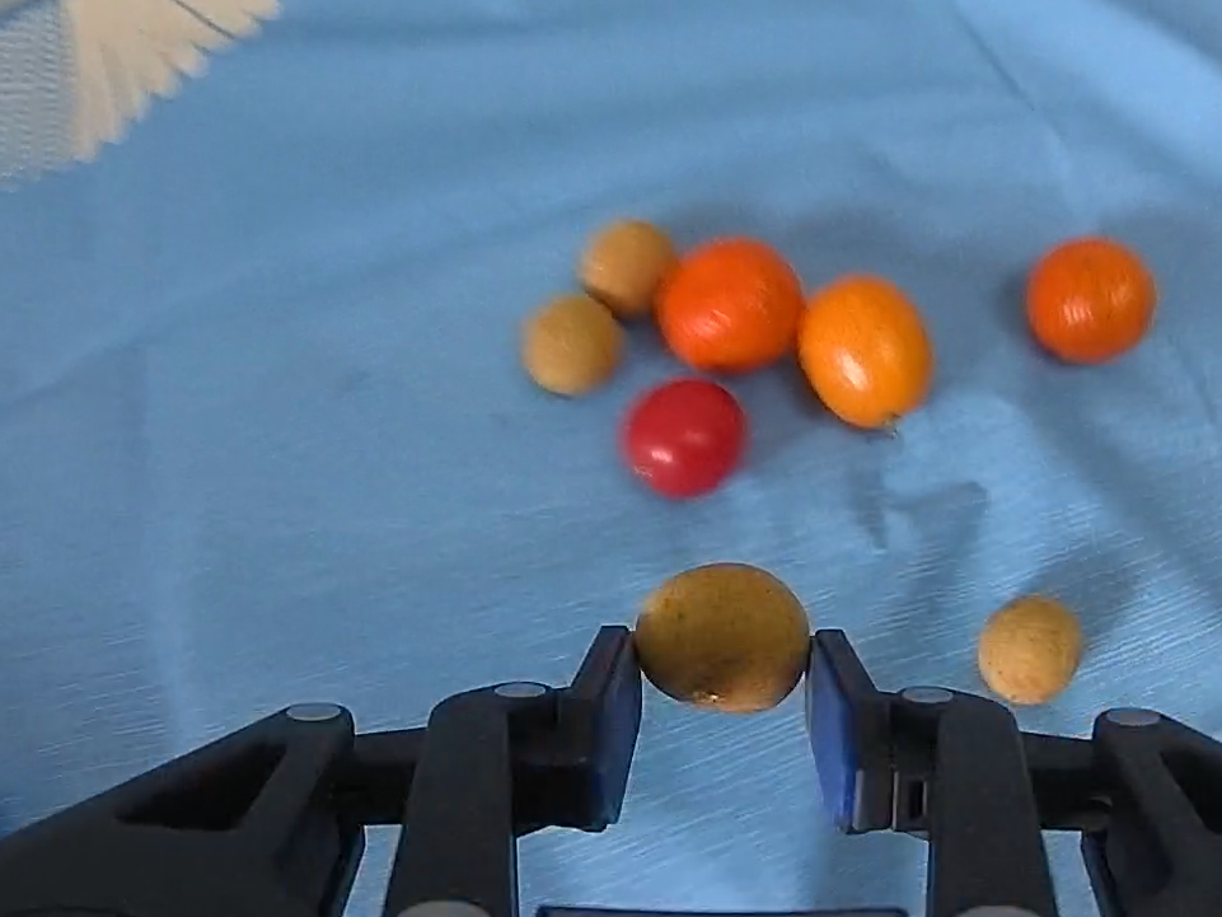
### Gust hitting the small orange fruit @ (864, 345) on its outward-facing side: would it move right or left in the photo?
Left.

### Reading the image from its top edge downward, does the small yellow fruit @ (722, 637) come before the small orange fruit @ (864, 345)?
No.

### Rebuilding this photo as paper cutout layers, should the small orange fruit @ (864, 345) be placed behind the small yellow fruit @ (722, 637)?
Yes.

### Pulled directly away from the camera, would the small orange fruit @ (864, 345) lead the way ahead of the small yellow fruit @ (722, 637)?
Yes.

